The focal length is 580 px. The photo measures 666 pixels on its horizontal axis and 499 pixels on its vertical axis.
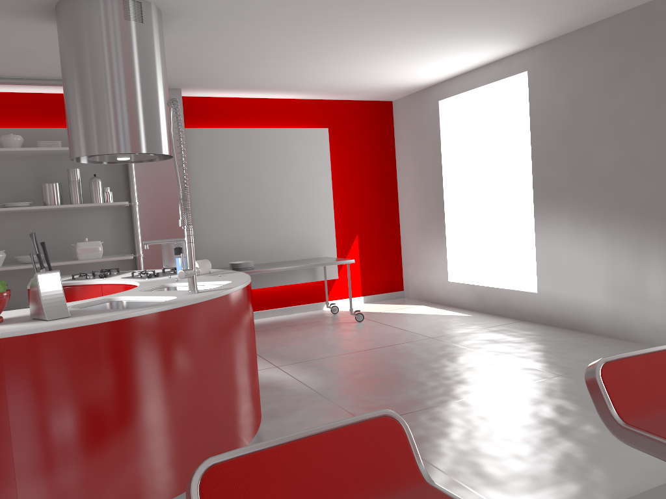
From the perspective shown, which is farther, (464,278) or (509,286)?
(464,278)

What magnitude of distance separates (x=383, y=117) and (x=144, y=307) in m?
5.72

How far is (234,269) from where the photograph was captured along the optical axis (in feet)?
19.5

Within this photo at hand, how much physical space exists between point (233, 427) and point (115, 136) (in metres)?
1.91

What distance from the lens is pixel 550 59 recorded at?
5.14 m

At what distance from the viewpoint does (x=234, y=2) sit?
3.73 metres

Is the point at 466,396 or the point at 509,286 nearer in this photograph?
the point at 466,396

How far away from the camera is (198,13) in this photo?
389cm

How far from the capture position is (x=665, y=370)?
1.29 meters

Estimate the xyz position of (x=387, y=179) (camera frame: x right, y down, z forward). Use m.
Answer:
(0.71, -0.92, 7.55)

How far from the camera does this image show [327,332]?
19.1ft

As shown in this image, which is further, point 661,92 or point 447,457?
point 661,92

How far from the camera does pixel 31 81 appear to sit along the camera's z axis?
520 cm

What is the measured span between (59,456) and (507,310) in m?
4.77

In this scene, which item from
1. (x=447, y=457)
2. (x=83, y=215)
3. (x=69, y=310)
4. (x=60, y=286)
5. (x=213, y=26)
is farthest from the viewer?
(x=83, y=215)

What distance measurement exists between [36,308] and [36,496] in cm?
66

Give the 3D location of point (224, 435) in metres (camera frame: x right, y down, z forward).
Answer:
(-0.49, 0.84, 2.62)

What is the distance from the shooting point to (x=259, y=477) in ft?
2.90

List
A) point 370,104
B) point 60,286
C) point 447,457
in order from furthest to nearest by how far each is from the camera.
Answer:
point 370,104 > point 447,457 > point 60,286

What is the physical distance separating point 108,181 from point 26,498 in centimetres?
429

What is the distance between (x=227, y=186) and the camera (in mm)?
6341

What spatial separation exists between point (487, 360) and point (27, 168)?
4541mm

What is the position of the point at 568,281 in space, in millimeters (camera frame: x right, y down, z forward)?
(2117, 289, 5179)
